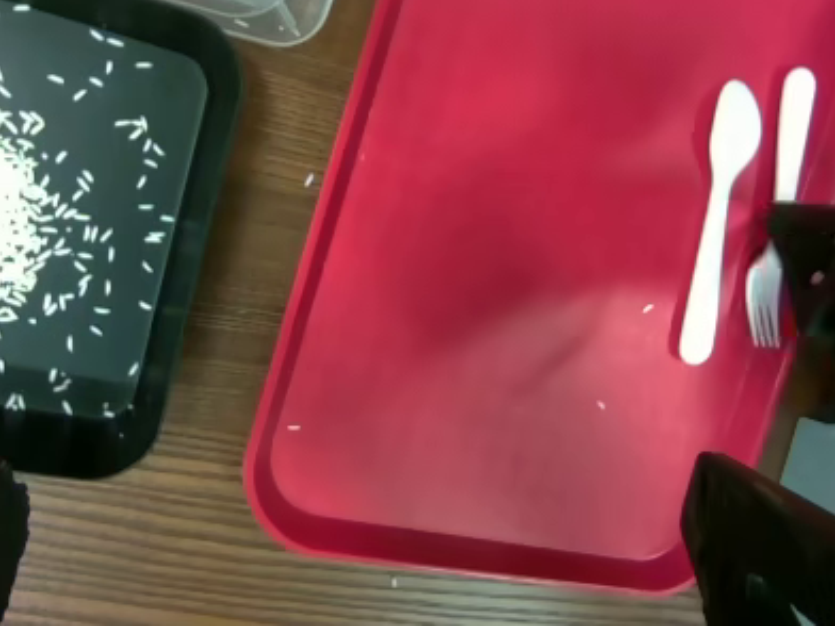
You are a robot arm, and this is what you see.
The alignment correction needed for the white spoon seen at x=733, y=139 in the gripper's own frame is 20.7 centimetres right and 4.1 centimetres down.
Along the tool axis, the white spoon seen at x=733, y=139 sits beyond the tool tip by 29.2 centimetres.
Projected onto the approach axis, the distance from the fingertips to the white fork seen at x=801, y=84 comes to 31.5 centimetres.
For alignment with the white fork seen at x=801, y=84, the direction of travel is right.
